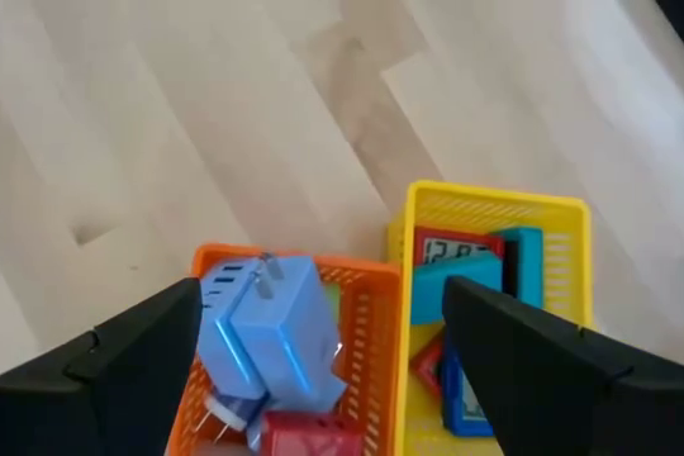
### Move the jaws to point at the orange bin near (x=373, y=332): how far each way (cm)? Round it. Format: JSON Positive means right and down.
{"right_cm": 4, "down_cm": 9}

### Find how much the blue block near (x=271, y=332) is above or below the end effector axis, per the wrist camera. (Unit: cm) Round it. Format: JSON Count down as positive.
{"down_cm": 5}

### How far would the fingers have to move in a straight line to touch the yellow bin near (x=563, y=259) (cm)? Round it. Format: JSON
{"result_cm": 21}

### Do I correct left or right to get aligned with the blue block near (x=271, y=332)? Format: JSON
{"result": "left"}

### If the gripper moves 2.6 centimetres in the direction it points, is it still short of the blue block near (x=271, y=332), or not? Format: JSON
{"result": true}

